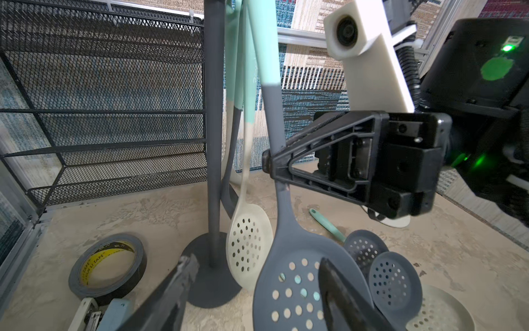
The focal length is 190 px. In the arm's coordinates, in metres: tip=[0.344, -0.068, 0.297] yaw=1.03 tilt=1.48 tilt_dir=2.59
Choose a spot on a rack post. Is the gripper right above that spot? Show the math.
Rack post: at (213, 114)
Spot straight below the gripper: (248, 313)
Offset right in the image ≈ -0.049 m
Offset up in the image ≈ 0.144 m
Image right, in the arm's axes = (cos(yaw), sin(yaw)) = (cos(1.03), sin(1.03)) = (0.515, 0.857)
Image up, in the arm's axes = (-sin(yaw), cos(yaw)) = (-0.857, 0.515)
Move = offset right * image right + offset up * image up = -0.049 * (0.515, 0.857) + 0.144 * (-0.857, 0.515) = (-0.149, 0.032) m
New position = tip + move = (0.344, -0.068) + (-0.149, 0.032) = (0.195, -0.036) m
Distance to move = sqrt((-0.149)^2 + 0.032^2) = 0.152 m
Lined up (within 0.02 m)? 0.152 >= 0.02, so no
